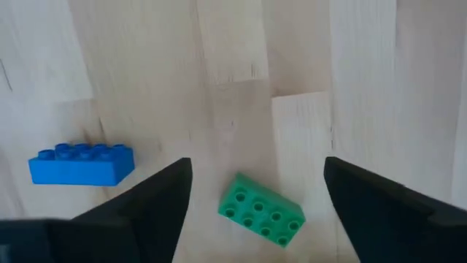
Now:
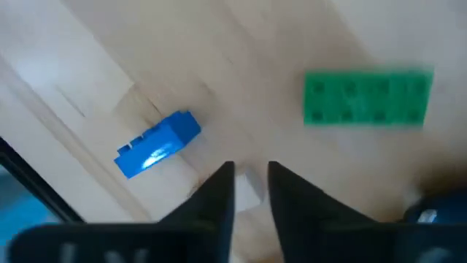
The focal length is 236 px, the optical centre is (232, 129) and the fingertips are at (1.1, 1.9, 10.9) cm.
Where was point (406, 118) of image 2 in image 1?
[278, 241]
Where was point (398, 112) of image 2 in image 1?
[276, 235]
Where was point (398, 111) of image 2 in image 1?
[276, 234]
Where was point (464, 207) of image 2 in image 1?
out of view
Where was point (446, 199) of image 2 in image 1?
out of view
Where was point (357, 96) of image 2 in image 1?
[261, 211]
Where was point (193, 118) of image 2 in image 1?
[132, 156]
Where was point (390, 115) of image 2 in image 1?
[271, 234]
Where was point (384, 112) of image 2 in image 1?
[269, 231]
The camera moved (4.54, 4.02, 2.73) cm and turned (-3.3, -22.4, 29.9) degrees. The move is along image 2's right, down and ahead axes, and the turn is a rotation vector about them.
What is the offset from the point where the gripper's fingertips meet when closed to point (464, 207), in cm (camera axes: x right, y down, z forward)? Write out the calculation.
In image 1: out of view, so can't triangulate
Depth ≈ 13.9 cm
Right of the camera = (x − centre x) × depth ÷ focal length = (464 − 232) × 13.9 ÷ 236 = 13.7 cm
Down from the camera = (y − centre y) × depth ÷ focal length = (207 − 129) × 13.9 ÷ 236 = 4.6 cm
From the fingertips = (right, down, depth) − fingertips = (13.7, 4.6, 13.9) − (1.1, 1.9, 10.9) = (12.6, 2.7, 3.0) cm
Between the fingers? no
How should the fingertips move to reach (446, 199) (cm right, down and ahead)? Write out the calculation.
In image 1: out of view, so can't triangulate
Depth ≈ 14.5 cm
Right of the camera ≈ 13.3 cm
Down from the camera ≈ 4.4 cm
From the fingertips = (right, down, depth) − fingertips = (13.3, 4.4, 14.5) − (1.1, 1.9, 10.9) = (12.2, 2.5, 3.6) cm
Between the fingers? no
